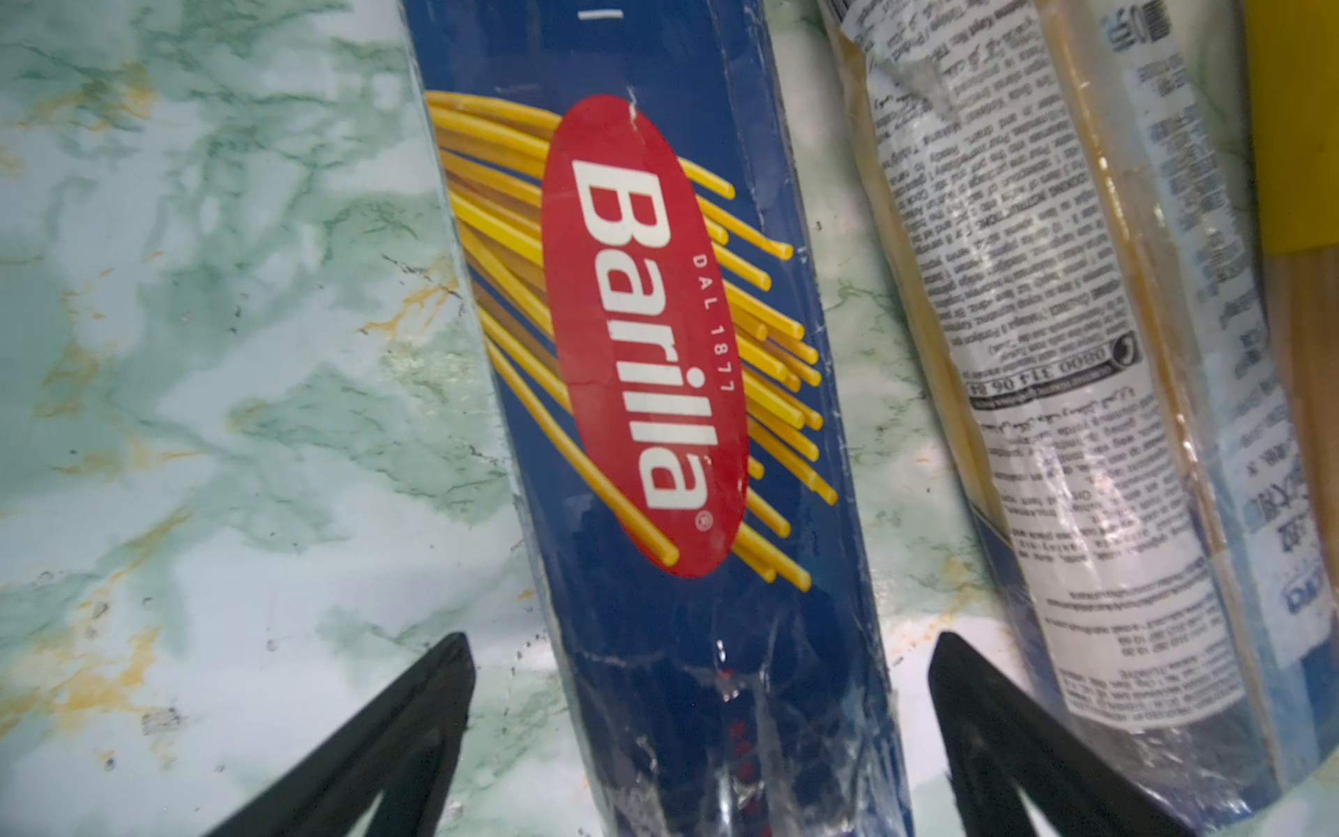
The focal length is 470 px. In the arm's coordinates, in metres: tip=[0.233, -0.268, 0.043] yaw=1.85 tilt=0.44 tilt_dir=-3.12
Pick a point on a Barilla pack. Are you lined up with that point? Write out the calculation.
Barilla pack: at (611, 126)
Where the gripper would land: (695, 659)
Gap right in the image ≈ -0.016 m
Gap up in the image ≈ 0.096 m
Image right, in the arm's axes = (cos(yaw), sin(yaw)) = (cos(1.85), sin(1.85)) = (-0.276, 0.961)
Image up, in the arm's axes = (-sin(yaw), cos(yaw)) = (-0.961, -0.276)
Move = gap right × image right + gap up × image up = -0.016 × (-0.276, 0.961) + 0.096 × (-0.961, -0.276) = (-0.088, -0.042) m
New position = tip + move = (0.233, -0.268) + (-0.088, -0.042) = (0.145, -0.310) m
Length of the move = √((-0.088)² + (-0.042)²) = 0.098 m
Lined up (within 0.02 m)? 0.098 ≥ 0.02, so no
